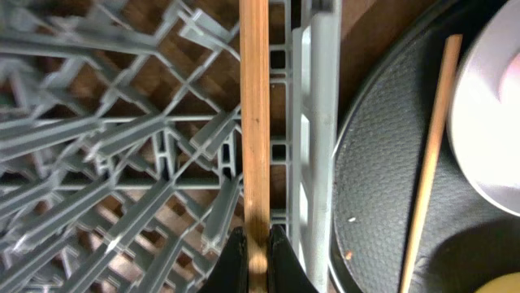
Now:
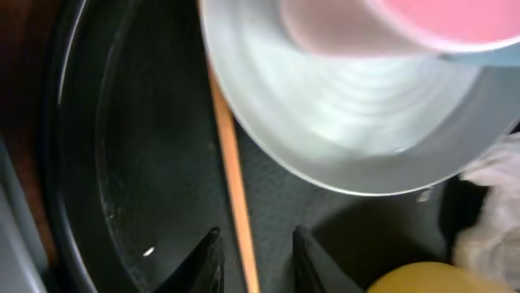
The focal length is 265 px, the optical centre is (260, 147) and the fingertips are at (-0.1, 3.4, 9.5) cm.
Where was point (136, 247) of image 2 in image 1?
[343, 211]
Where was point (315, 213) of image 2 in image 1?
[461, 225]
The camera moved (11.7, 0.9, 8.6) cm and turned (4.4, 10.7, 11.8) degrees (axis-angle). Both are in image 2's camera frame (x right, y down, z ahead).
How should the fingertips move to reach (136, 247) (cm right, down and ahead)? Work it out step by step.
Same point in image 1: (343, 211)
Lens distortion: small
Corrected for the turn = (343, 211) rotated by (-4.4, -10.7, -11.8) degrees = (305, 217)
Shift in x = 305 - 136 = 169 px
Pixels from centre = 305 - 260 = 45 px
Depth = (focal length * move right - pixels from centre * move ahead) / shift = (265 * 11.7 - 45 * 8.6) / 169 = (3100.5 - 387) / 169 = 2713.5 / 169 = 16.1 cm
Right of the camera = (x - centre x) * depth / focal length = (136 - 260) * 16.1 / 265 = -7.5 cm
Down from the camera = (y - centre y) * depth / focal length = (247 - 147) * 16.1 / 265 = 6.1 cm
From the fingertips = (right, down, depth) - fingertips = (-7.5, 6.1, 16.1) - (-0.1, 3.4, 9.5) = (-7.4, 2.7, 6.6) cm
Would the fingertips close on that exact spot? no
